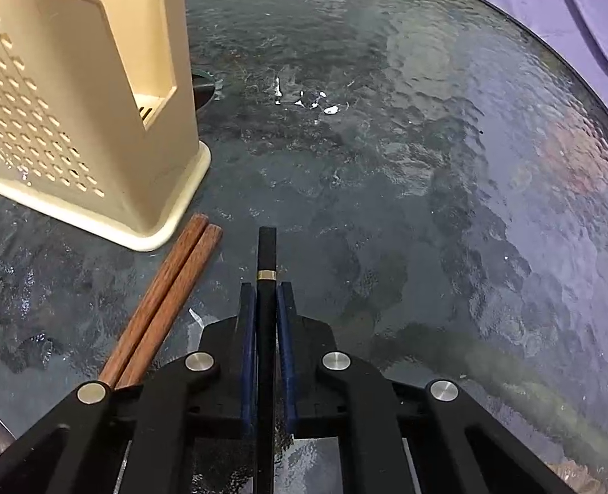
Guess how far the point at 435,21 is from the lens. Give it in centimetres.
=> 26.7 centimetres
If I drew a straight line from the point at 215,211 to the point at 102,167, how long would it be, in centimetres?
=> 6.6 centimetres
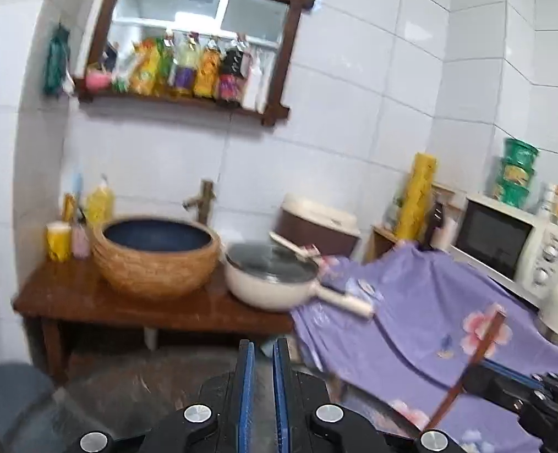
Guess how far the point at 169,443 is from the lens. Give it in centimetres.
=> 6.0 centimetres
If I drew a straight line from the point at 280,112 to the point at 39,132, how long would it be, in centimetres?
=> 80.9 centimetres
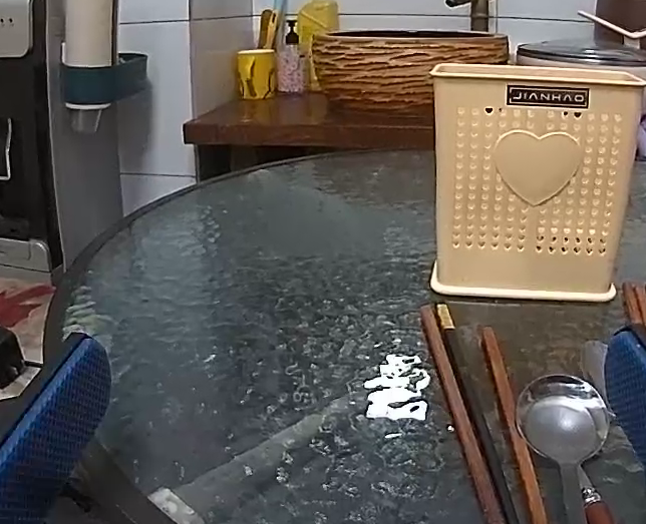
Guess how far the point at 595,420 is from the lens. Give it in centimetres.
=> 26.7 centimetres
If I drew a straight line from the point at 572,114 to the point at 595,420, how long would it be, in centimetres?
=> 19.6 centimetres
